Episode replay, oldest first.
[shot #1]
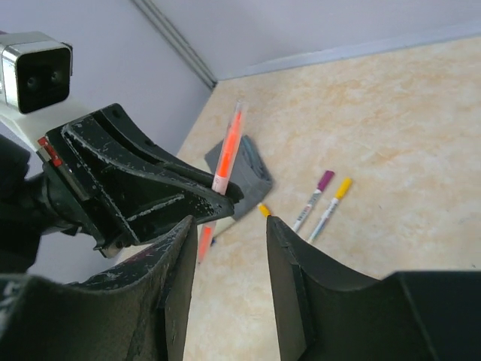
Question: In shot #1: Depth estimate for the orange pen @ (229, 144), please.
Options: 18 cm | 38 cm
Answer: 18 cm

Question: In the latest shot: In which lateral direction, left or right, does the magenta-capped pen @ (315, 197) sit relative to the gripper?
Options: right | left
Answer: right

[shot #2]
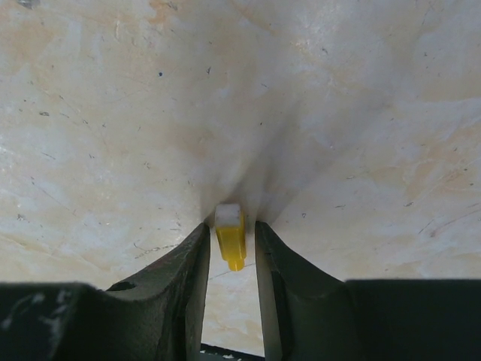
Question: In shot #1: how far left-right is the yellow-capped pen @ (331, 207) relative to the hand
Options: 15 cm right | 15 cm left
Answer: 15 cm right

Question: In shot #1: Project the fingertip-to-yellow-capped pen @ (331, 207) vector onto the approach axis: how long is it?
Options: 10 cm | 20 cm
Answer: 20 cm

